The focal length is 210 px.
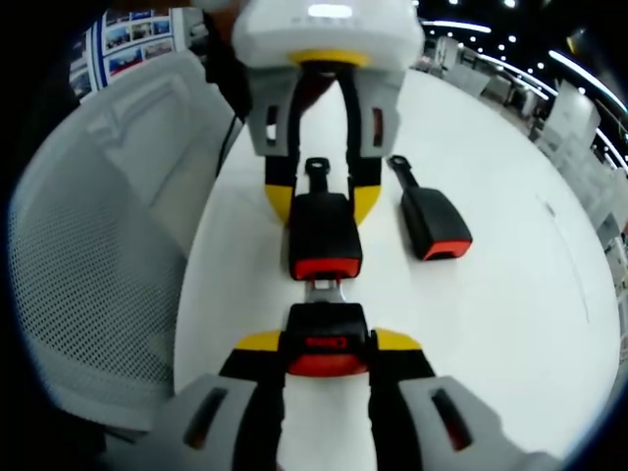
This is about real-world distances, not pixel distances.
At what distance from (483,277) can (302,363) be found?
0.179m

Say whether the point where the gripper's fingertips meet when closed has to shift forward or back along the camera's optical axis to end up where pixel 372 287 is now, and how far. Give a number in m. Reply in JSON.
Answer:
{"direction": "forward", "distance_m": 0.026}

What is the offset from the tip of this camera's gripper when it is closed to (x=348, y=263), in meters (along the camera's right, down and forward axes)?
(0.015, -0.047, 0.012)

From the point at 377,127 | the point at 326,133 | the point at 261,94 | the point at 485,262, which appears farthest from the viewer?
the point at 326,133

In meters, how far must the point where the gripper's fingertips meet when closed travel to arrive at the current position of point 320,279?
0.040

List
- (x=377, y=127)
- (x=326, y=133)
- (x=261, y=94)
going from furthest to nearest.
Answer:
(x=326, y=133), (x=377, y=127), (x=261, y=94)

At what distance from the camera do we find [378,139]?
12.5 cm

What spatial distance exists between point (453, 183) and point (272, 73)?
25.2 cm

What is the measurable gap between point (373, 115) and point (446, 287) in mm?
145

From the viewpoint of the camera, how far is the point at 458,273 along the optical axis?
0.157 metres

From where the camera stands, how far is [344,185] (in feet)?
0.703

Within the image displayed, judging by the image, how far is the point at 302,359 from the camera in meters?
0.102

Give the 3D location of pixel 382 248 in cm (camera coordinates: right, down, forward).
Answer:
(5.2, 0.7, 17.1)

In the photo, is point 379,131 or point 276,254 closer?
point 379,131

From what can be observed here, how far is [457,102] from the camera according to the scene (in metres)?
0.568

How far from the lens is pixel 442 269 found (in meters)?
0.160

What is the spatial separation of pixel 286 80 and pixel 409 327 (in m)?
0.180

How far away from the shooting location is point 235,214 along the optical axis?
7.52 inches

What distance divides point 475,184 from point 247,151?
332 mm

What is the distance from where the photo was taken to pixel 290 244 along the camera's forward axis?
0.144 m

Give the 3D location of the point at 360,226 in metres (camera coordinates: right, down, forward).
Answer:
(0.036, -0.013, 0.184)

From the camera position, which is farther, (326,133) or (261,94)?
(326,133)

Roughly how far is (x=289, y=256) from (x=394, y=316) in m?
0.088

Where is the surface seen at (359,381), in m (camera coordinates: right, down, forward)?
(0.026, 0.093, 0.113)

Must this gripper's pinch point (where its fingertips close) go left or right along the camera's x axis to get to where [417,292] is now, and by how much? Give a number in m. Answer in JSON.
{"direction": "right", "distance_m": 0.073}

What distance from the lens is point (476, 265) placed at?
0.529ft

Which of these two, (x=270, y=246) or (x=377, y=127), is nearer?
(x=377, y=127)
